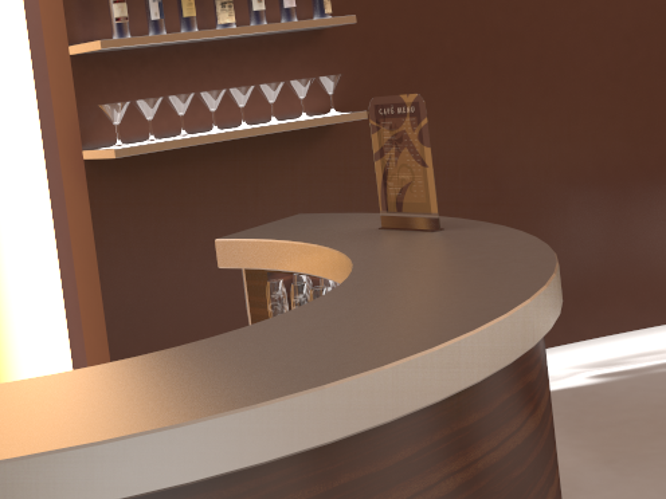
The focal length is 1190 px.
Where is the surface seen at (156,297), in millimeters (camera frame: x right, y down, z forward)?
(-737, 199, 4958)

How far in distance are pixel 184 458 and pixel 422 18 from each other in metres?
4.04

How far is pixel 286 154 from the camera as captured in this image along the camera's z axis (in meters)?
5.31

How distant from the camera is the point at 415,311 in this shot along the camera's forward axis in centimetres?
252

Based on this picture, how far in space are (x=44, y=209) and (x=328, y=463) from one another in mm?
3657

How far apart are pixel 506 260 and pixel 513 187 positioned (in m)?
2.98

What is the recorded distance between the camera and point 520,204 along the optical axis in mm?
5946

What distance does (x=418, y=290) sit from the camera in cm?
274

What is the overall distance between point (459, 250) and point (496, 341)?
34.2 inches

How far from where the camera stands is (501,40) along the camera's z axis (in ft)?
19.1

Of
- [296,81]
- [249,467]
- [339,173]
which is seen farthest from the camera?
[339,173]

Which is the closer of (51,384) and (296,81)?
(51,384)

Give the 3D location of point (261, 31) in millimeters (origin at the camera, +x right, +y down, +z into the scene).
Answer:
(-297, -909, 4908)

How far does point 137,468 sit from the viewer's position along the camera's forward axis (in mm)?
1871

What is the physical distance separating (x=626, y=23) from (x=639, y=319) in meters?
1.50

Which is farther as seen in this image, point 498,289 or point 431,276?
point 431,276

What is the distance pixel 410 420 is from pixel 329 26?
125 inches

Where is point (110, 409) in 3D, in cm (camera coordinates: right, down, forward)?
(-38, 27, 202)

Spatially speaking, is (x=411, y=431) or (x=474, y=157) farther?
(x=474, y=157)

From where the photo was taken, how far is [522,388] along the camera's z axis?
2.62 meters

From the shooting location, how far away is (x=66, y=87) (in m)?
4.70

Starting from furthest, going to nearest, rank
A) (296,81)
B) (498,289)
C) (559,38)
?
1. (559,38)
2. (296,81)
3. (498,289)

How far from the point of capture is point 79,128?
4680mm
